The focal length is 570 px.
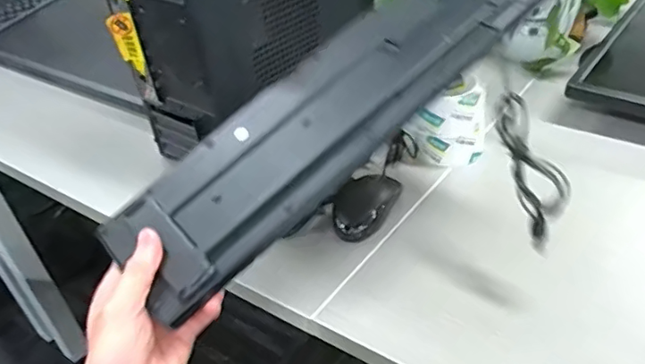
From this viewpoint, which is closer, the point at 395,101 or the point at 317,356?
the point at 395,101

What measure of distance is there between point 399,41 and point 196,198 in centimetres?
21.5

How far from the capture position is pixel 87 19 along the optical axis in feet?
4.21

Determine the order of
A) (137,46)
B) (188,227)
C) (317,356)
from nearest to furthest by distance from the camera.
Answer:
1. (188,227)
2. (137,46)
3. (317,356)

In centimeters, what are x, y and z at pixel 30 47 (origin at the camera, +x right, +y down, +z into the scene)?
(-59.2, -27.2, 123.4)

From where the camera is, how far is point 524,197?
0.48 m

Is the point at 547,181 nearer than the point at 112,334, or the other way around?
the point at 112,334

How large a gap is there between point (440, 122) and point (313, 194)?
0.977ft

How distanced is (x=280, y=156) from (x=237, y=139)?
0.168 ft

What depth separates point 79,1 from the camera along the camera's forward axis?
50.92 inches

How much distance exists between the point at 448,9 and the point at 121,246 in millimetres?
340

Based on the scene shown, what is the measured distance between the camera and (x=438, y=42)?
480 millimetres

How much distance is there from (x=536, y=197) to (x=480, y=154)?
24.8cm

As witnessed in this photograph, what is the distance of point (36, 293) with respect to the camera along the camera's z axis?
137.1 cm

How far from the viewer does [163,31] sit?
0.67 m

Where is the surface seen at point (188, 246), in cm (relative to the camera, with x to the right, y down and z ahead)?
(-10.0, 4.9, 43.9)

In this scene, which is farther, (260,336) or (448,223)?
(260,336)

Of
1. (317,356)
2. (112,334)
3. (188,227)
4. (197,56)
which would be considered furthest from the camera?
(317,356)

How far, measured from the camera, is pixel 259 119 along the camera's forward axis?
49.5 cm

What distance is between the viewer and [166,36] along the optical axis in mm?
668

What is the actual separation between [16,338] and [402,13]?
1357 millimetres

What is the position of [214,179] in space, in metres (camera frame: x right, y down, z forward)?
(-0.086, -0.002, 0.474)

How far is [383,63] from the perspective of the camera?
48.8cm
